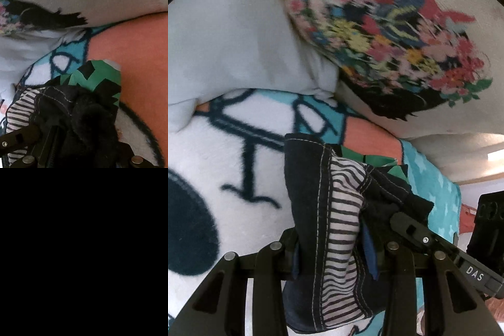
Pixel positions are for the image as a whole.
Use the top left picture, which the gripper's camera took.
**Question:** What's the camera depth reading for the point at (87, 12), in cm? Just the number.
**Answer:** 13.9

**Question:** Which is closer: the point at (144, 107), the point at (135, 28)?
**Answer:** point at (144, 107)

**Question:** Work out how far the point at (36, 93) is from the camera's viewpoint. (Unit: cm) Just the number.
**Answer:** 16.1

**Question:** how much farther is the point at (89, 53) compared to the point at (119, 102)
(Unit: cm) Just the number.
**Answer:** 4.6

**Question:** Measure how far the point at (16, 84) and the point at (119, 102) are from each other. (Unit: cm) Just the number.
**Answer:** 22.3

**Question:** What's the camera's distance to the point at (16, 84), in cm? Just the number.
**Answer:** 29.6

